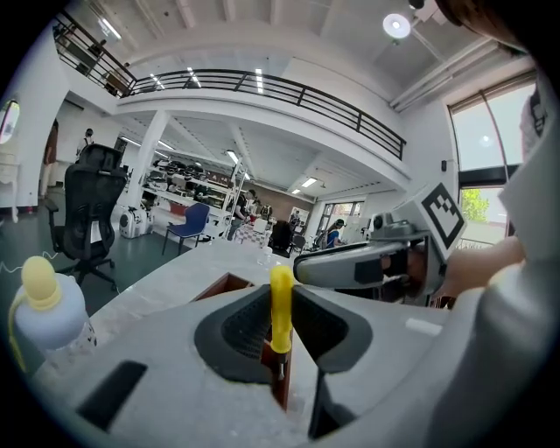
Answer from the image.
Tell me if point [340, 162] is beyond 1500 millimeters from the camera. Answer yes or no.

yes

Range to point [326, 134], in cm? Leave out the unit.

195.2

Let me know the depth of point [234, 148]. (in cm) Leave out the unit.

396.9

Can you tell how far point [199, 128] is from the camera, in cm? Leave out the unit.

298.7

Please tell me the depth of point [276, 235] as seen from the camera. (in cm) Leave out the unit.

322.3

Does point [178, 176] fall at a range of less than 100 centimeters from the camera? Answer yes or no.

no

